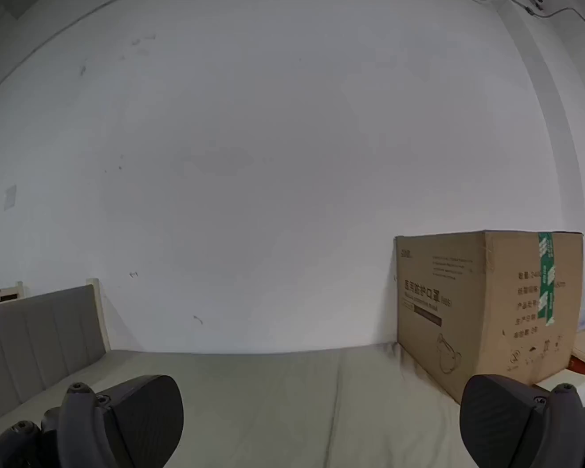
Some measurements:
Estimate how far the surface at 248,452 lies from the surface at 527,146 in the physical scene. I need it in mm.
2083 mm
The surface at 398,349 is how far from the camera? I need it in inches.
37.2 in
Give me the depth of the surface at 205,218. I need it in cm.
109.4 cm
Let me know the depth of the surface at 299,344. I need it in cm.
105.7 cm
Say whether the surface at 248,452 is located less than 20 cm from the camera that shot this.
No
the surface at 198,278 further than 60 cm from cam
Yes
